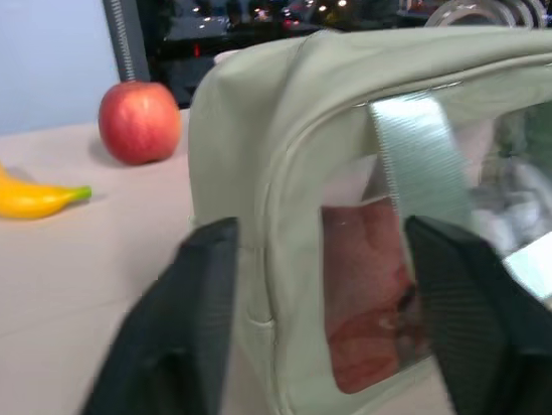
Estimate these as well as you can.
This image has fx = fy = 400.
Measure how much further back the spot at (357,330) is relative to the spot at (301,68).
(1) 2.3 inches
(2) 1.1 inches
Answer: (2)
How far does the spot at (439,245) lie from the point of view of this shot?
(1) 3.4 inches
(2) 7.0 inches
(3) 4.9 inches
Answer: (1)
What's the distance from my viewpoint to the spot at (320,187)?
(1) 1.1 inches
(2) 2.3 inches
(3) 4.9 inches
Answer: (3)
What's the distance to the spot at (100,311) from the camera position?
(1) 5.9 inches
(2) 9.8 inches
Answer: (2)
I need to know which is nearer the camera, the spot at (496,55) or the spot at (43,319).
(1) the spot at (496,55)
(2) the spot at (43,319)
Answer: (1)
